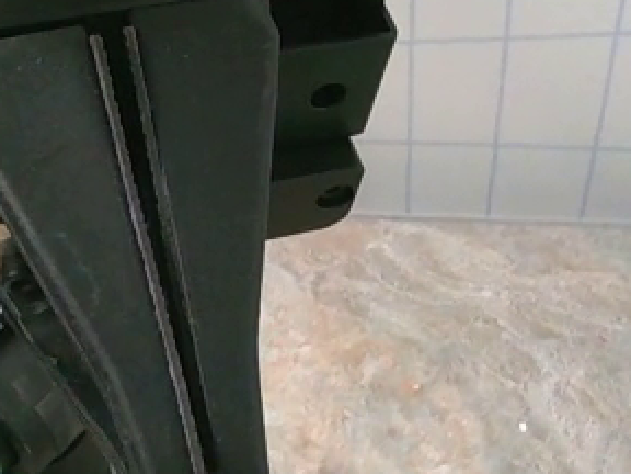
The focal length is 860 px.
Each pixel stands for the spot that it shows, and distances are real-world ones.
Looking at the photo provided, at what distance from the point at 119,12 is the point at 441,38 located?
53.1 cm

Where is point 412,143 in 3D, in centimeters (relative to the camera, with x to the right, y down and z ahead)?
(7.3, -7.2, 67.9)

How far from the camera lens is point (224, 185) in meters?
0.109

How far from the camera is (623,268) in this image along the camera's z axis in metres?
0.607

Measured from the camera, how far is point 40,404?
0.378m

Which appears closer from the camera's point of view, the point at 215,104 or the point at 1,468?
the point at 215,104

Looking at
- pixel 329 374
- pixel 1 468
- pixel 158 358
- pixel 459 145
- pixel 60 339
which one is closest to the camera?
pixel 158 358

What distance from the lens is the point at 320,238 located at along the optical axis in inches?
25.33

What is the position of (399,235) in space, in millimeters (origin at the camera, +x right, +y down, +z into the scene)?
(60, -1, 642)

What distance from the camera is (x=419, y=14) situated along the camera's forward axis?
606mm

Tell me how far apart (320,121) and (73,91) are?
0.064m

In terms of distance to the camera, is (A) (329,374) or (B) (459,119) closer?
(A) (329,374)

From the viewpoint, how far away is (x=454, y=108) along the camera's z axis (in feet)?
2.147

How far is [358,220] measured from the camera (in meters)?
0.658

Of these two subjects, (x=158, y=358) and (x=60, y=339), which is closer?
(x=158, y=358)

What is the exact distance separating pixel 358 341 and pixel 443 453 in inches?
3.78

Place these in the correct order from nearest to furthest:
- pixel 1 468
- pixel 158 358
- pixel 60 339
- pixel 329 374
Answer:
pixel 158 358 → pixel 60 339 → pixel 1 468 → pixel 329 374

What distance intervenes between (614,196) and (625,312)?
0.475 ft

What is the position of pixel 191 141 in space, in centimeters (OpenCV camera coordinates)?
(-1.6, -1.2, 10.9)

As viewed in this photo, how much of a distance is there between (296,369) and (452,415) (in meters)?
0.098

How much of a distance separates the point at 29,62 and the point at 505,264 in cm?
53.8

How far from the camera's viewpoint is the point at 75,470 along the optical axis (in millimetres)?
425

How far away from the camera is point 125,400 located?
10.0 centimetres
